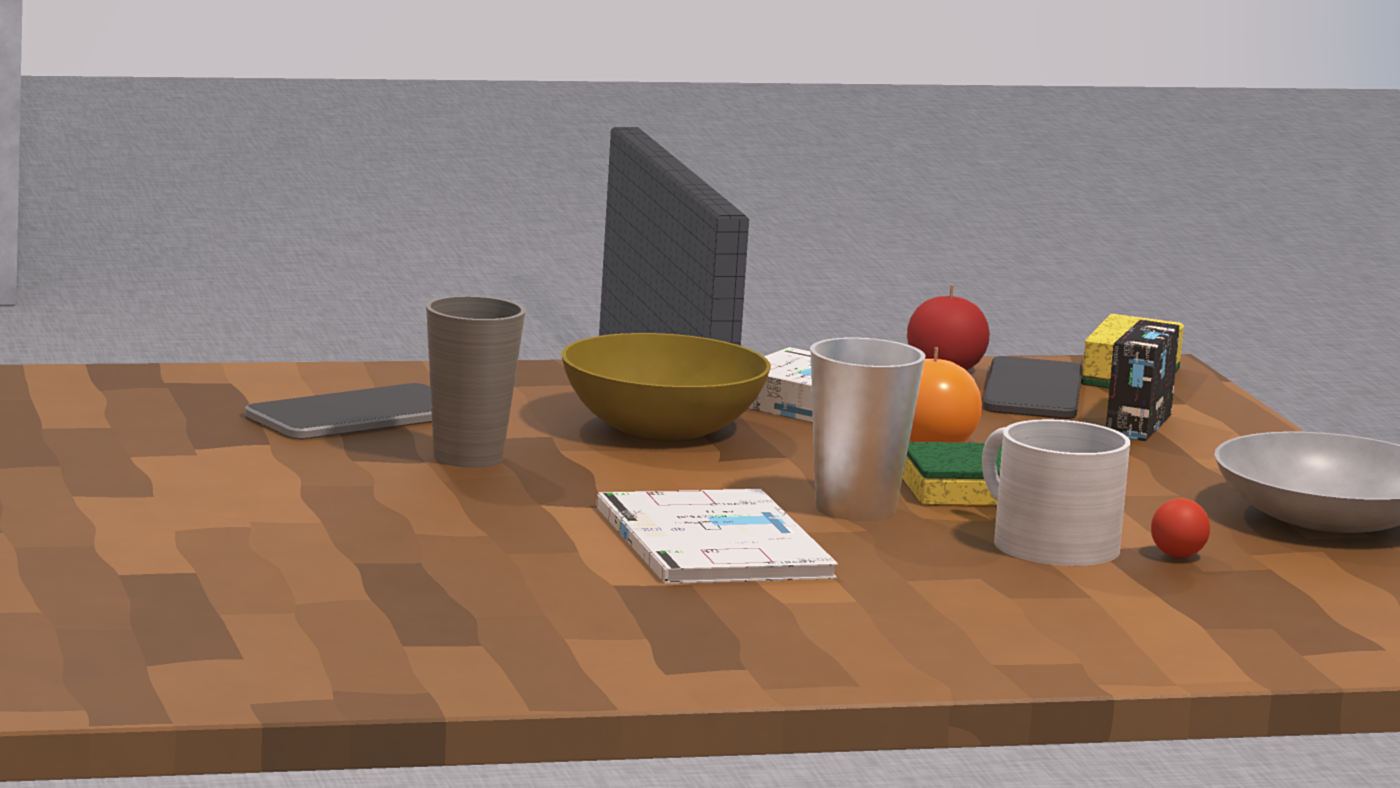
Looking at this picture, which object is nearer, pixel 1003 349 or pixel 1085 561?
pixel 1085 561

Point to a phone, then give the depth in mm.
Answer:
[1033,387], 3213 mm

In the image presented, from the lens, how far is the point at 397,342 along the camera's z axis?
5798 millimetres

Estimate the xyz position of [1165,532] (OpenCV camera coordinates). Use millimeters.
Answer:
(311, 93, 2813)

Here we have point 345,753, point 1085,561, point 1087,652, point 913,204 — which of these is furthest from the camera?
point 913,204

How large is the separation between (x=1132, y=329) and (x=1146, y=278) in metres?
3.339

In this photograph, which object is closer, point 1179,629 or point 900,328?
point 1179,629

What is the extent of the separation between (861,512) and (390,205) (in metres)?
3.826

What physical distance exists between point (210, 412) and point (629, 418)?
303mm

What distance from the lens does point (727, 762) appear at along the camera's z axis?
424.9 centimetres

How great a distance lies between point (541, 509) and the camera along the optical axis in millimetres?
2847

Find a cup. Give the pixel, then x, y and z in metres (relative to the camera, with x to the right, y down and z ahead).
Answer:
[862, 423], at (0.110, 0.020, 2.842)

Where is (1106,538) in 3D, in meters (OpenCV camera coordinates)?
(0.271, 0.096, 2.804)

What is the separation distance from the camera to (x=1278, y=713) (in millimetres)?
2575

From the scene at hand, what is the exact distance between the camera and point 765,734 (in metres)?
2.486

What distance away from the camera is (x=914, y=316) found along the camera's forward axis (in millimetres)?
3258

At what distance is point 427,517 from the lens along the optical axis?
2.812 m

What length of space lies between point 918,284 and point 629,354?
3237 mm

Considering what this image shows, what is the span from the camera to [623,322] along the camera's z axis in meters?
5.499
